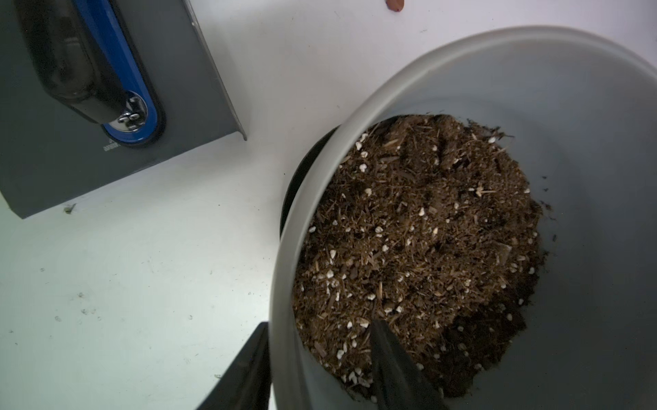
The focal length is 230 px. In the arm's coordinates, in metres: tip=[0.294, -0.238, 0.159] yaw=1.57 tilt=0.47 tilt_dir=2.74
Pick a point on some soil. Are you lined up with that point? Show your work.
Soil: pixel (421, 251)
Where the gripper would land: (297, 248)
Error right in the picture ≈ 0.076 m
Error up in the picture ≈ 0.016 m
Picture right, in the arm's axes = (cos(yaw), sin(yaw)) = (cos(1.57), sin(1.57)) = (0.001, 1.000)
Picture up, in the arm's axes = (-sin(yaw), cos(yaw)) = (-1.000, 0.001)
Move = error right × picture right + error up × picture up = 0.076 × (0.001, 1.000) + 0.016 × (-1.000, 0.001) = (-0.016, 0.076) m
Target = tip + move = (0.294, -0.238) + (-0.016, 0.076) = (0.278, -0.162) m
Length of the move = √((-0.016)² + 0.076²) = 0.078 m
Lined up (within 0.02 m)? 0.078 ≥ 0.02, so no
